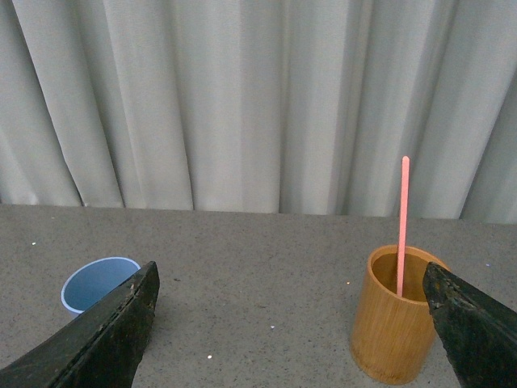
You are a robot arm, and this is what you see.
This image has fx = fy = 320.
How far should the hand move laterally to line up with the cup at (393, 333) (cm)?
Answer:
right 12.1
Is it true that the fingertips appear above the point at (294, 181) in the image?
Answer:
no
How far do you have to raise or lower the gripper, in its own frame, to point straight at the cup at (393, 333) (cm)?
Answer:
down 19.6
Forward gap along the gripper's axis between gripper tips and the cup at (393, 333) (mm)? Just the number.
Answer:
124
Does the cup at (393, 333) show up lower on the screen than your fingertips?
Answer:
yes
